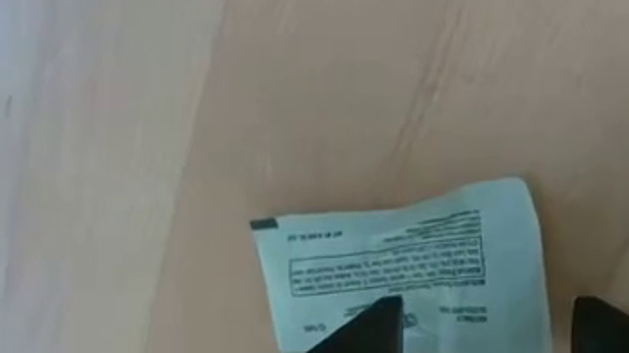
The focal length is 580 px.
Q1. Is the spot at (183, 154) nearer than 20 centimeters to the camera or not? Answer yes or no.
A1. Yes

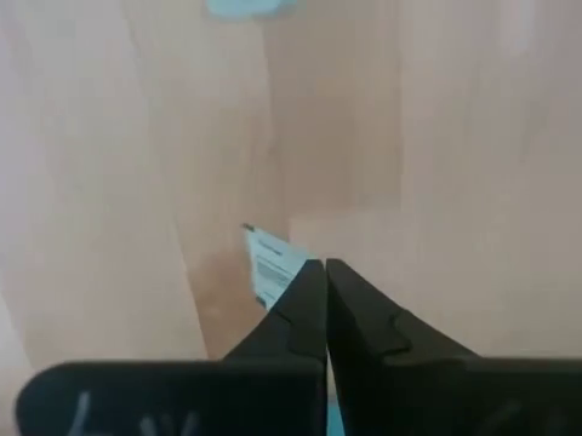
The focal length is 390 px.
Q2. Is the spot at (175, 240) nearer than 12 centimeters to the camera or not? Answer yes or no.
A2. No

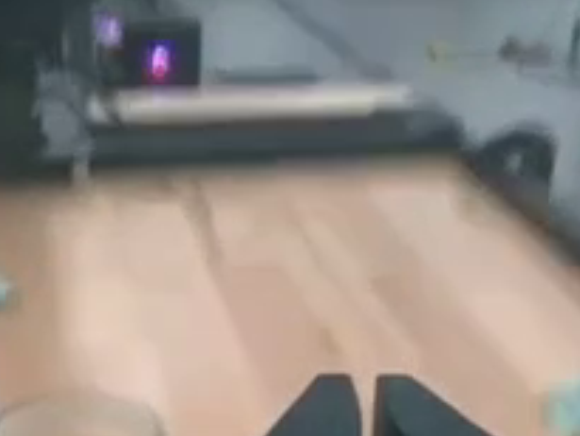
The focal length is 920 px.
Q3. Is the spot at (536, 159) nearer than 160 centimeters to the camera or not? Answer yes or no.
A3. Yes

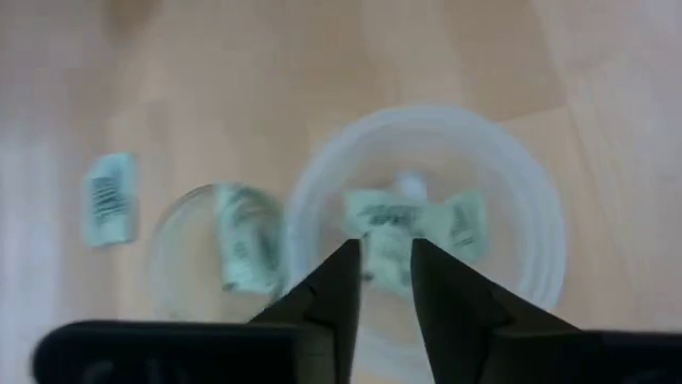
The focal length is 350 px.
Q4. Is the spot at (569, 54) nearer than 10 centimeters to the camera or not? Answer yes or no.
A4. No

